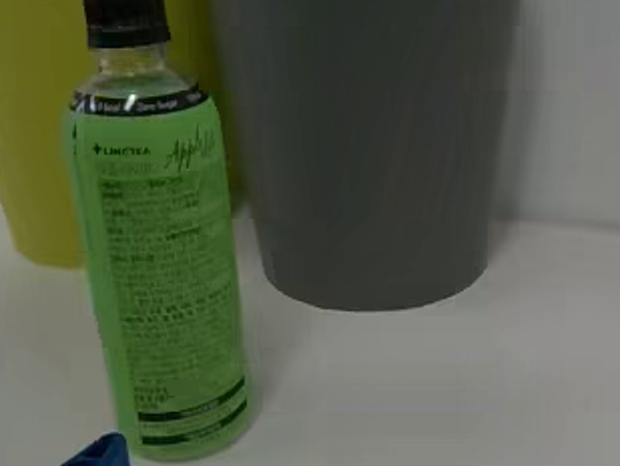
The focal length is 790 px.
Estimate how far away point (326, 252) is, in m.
0.475
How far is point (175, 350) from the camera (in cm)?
33.6
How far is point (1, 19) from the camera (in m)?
0.469
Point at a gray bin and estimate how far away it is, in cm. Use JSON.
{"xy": [368, 105], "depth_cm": 42.9}
